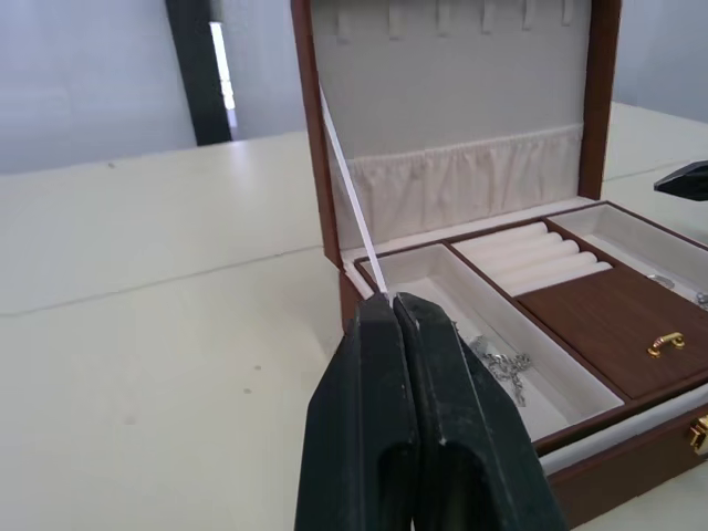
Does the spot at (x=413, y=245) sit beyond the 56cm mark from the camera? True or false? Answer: false
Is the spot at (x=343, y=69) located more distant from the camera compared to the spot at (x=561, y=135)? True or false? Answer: false
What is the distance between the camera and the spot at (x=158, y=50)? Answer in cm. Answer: 74.3
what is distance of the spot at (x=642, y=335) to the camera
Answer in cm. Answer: 21.2
